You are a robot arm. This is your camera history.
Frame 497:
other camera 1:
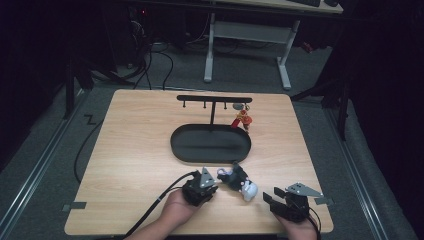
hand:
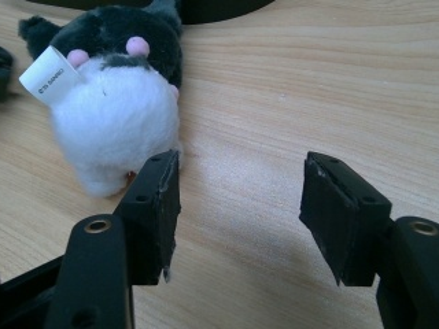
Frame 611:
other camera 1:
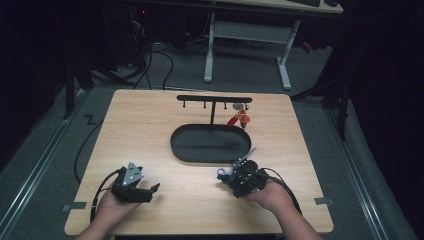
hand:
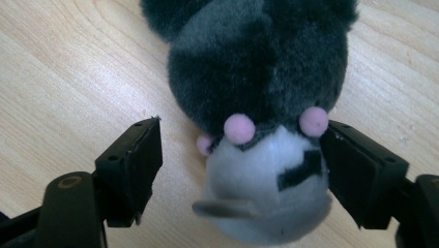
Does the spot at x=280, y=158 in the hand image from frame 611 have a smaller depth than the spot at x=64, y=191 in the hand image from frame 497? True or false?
true
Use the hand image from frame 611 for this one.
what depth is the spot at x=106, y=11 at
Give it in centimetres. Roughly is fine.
12
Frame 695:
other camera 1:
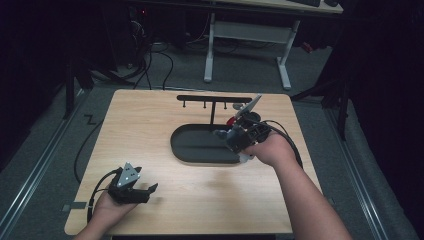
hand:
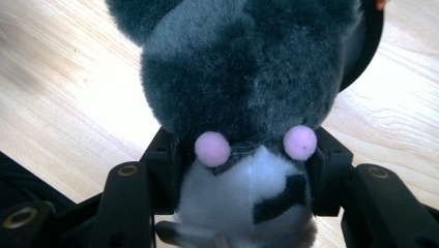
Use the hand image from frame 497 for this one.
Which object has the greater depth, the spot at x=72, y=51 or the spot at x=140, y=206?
spot at x=72, y=51
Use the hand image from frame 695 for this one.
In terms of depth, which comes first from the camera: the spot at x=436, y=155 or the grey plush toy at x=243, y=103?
grey plush toy at x=243, y=103
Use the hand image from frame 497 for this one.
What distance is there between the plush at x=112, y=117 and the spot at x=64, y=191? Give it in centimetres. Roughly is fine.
6
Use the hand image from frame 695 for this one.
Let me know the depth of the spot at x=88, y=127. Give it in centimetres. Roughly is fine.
27
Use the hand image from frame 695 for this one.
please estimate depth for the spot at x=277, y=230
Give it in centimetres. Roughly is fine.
7
